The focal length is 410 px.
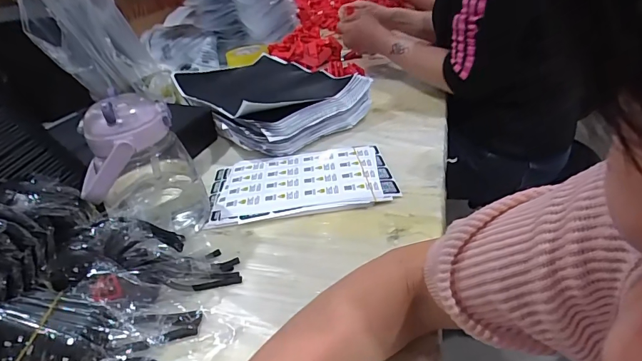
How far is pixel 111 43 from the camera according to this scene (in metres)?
0.750

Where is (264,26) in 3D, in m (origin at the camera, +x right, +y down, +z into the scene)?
(-0.155, -0.419, 1.124)

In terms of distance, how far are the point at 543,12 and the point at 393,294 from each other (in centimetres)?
58.1

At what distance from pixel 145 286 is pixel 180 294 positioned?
0.115 ft

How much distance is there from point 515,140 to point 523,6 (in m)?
0.216

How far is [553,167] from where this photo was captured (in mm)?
808

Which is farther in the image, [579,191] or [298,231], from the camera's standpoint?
[298,231]

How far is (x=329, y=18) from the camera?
4.193 ft

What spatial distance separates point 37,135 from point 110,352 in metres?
0.272

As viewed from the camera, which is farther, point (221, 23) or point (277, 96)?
point (221, 23)

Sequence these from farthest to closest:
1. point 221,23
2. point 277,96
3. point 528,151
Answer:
point 221,23
point 528,151
point 277,96

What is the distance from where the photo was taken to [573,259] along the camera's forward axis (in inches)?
8.89

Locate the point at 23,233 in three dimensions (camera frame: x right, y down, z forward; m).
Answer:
(-0.256, 0.046, 0.355)

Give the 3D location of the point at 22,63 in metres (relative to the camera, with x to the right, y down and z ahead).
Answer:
(-0.543, -0.212, 0.750)

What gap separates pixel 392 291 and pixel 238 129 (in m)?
0.413

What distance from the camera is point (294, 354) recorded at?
0.279 metres

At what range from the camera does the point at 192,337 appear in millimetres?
387

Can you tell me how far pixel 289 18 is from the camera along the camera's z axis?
1.208 metres

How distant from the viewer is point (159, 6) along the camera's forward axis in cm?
122.2

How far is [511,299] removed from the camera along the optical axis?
10.16 inches

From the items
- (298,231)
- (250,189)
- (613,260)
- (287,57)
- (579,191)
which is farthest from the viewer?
(287,57)

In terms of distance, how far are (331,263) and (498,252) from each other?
216 mm

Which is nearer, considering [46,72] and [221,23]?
[46,72]
